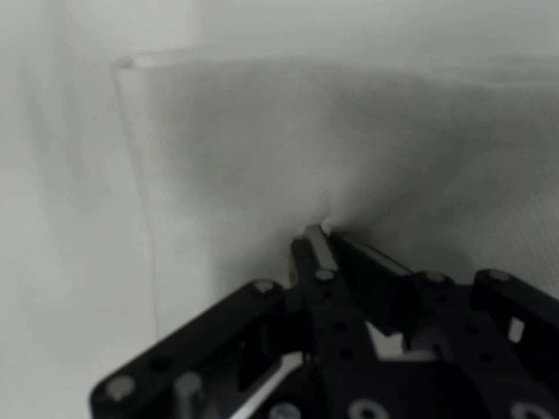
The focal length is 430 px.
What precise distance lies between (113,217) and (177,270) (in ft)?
0.178

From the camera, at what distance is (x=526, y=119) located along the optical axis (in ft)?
0.480

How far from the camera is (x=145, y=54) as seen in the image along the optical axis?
0.183m

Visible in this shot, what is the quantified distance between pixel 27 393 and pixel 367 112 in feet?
0.978

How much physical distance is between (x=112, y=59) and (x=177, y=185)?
0.223 ft

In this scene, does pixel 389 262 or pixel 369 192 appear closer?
pixel 389 262

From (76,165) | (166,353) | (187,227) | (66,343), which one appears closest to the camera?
(166,353)

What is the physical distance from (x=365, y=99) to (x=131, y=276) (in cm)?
15.3

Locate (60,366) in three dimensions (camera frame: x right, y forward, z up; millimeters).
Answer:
(-143, 270, -102)

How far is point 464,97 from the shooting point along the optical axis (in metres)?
0.147

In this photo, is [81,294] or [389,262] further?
[81,294]

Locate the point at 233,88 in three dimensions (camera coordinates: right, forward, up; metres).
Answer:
(-0.017, 0.160, 0.046)

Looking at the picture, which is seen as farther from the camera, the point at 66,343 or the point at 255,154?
the point at 66,343

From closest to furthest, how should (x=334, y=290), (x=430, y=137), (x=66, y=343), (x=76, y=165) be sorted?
(x=334, y=290) → (x=430, y=137) → (x=76, y=165) → (x=66, y=343)

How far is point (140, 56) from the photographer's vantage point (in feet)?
0.602

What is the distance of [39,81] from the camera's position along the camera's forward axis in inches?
7.97

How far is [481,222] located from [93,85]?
0.175 m

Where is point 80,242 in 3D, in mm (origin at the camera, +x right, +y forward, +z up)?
(-110, 230, -19)

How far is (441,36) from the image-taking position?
15.5cm

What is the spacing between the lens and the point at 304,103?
0.518 feet

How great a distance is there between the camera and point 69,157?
0.698ft

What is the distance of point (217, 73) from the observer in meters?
0.160

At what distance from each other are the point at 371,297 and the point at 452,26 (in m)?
0.098
